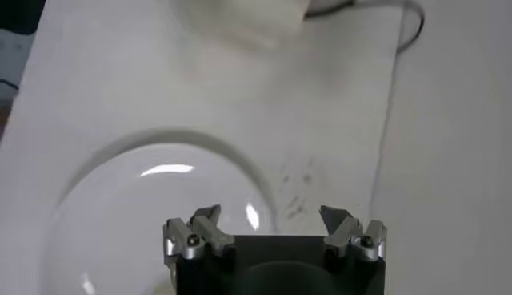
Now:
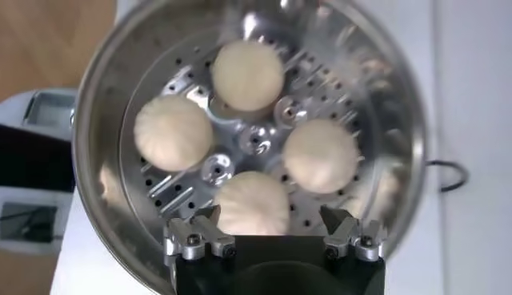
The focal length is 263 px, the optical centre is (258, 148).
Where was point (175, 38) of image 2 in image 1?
out of view
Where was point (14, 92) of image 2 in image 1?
out of view
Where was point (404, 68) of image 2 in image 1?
out of view
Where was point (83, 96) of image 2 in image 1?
out of view
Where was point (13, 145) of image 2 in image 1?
out of view
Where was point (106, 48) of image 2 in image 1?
out of view
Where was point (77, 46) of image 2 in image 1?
out of view
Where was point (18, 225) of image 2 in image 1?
out of view
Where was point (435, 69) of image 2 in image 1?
out of view
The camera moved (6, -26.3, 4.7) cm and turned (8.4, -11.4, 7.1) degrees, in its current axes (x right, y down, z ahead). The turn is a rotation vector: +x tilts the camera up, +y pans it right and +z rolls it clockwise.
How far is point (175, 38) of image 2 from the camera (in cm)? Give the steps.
Same point in image 1: out of view, so can't triangulate
Estimated depth ≈ 28.2 cm
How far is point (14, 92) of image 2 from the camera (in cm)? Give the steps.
Same point in image 1: out of view, so can't triangulate
Estimated depth ≈ 108.5 cm
